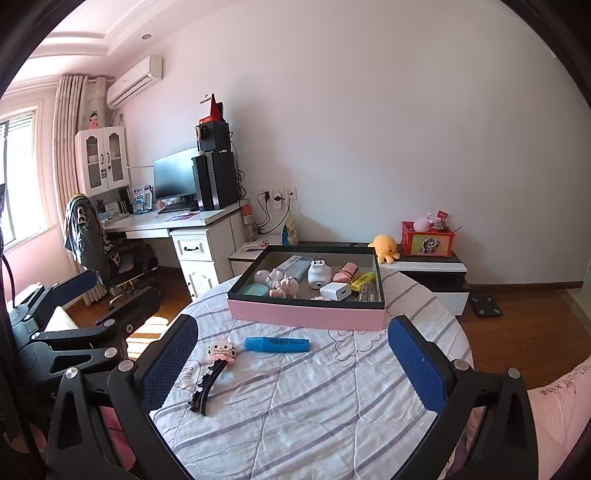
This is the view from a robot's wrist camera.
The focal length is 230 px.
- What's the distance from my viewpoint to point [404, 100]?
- About 1.09 meters
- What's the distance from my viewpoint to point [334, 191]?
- About 1.47 meters
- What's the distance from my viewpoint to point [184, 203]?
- About 1.68 meters
